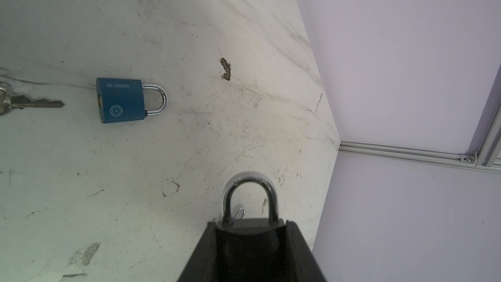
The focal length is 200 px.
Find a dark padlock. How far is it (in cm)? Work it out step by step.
Location: (250, 240)
Endpoints: (216, 234), (285, 233)
Apparent size = √((285 - 216)² + (234 - 233)²) = 69 px
Actual size ≈ 3.0 cm
Depth = focal length × actual size / apparent size = 200 × 3.0 / 69 = 8.7 cm
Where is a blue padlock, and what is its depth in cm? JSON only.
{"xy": [120, 93], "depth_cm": 18.0}
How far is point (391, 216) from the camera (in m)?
0.620
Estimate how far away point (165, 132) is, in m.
0.229
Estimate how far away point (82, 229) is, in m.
0.175
